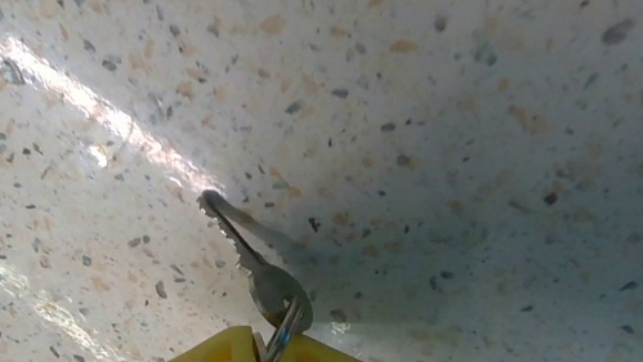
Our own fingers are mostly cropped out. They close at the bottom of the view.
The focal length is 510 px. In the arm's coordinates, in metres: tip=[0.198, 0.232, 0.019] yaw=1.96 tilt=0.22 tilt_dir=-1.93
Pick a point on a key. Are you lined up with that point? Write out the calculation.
Key: pixel (275, 289)
Spot straight below the gripper: (276, 324)
Gap right in the image ≈ 0.001 m
Gap up in the image ≈ 0.009 m
Image right, in the arm's axes = (cos(yaw), sin(yaw)) = (cos(1.96), sin(1.96)) = (-0.379, 0.925)
Image up, in the arm's axes = (-sin(yaw), cos(yaw)) = (-0.925, -0.379)
Move = gap right × image right + gap up × image up = 0.001 × (-0.379, 0.925) + 0.009 × (-0.925, -0.379) = (-0.009, -0.002) m
Target = tip + move = (0.198, 0.232) + (-0.009, -0.002) = (0.189, 0.230) m
Length of the move = √((-0.009)² + (-0.002)²) = 0.009 m
Lined up (within 0.02 m)? 0.009 < 0.02, so yes
